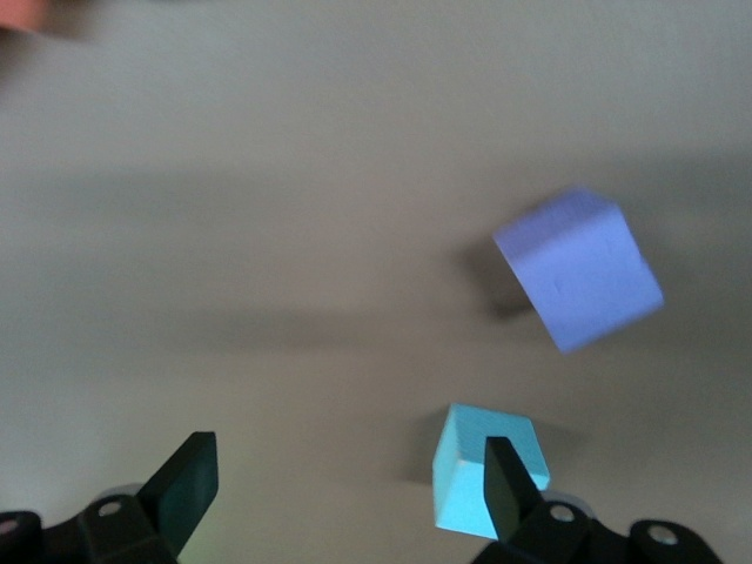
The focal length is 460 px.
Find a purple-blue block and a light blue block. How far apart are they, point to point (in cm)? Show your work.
Purple-blue block: pixel (572, 255), depth ≈ 22.2 cm
Light blue block: pixel (461, 510), depth ≈ 29.5 cm
Gap in the image plane ≈ 16.6 cm
Depth gap = 29.5 - 22.2 = 7.3 cm
Distance = √(gap in the image plane² + depth gap²) = √(16.6² + 7.3²) = 18.1 cm
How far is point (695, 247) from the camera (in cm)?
28.0
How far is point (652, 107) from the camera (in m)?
0.252
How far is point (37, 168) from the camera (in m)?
0.290
